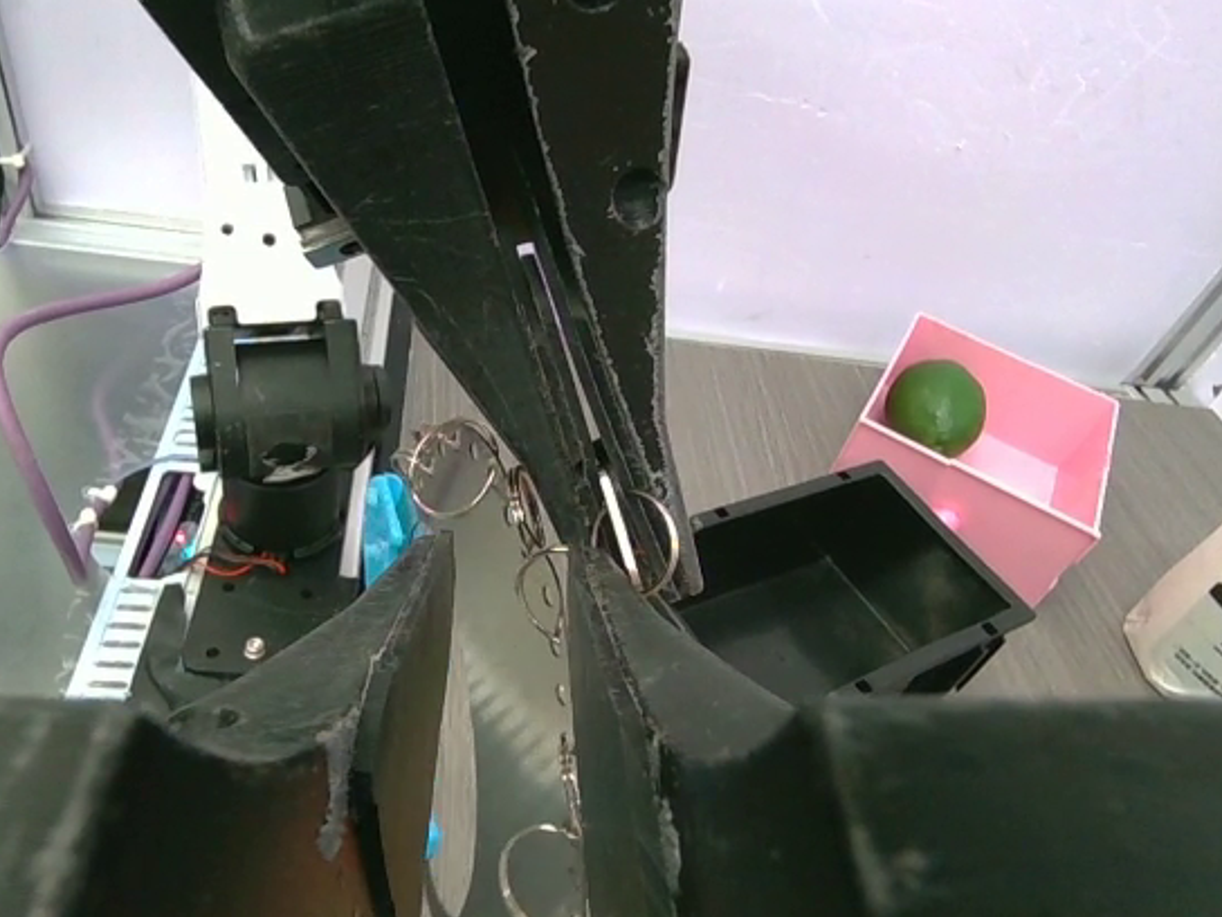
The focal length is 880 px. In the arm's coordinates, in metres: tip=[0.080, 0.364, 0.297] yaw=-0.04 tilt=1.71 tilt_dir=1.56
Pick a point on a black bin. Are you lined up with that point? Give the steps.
Black bin: pixel (841, 587)
Where the gripper would land, going straight down: below the picture
Error right in the picture: about 0.245 m
Error up in the picture: about 0.250 m
Picture right, in the arm's axes = (cos(yaw), sin(yaw)) = (cos(-0.04), sin(-0.04)) = (0.999, -0.040)
Picture up, in the arm's axes = (-sin(yaw), cos(yaw)) = (0.040, 0.999)
Move = error right * picture right + error up * picture up = 0.245 * (0.999, -0.040) + 0.250 * (0.040, 0.999) = (0.255, 0.240) m
New position = tip + move = (0.080, 0.364) + (0.255, 0.240) = (0.335, 0.604) m
Length of the move = sqrt(0.255^2 + 0.240^2) = 0.350 m
Lined up (within 0.02 m)? 0.350 >= 0.02, so no
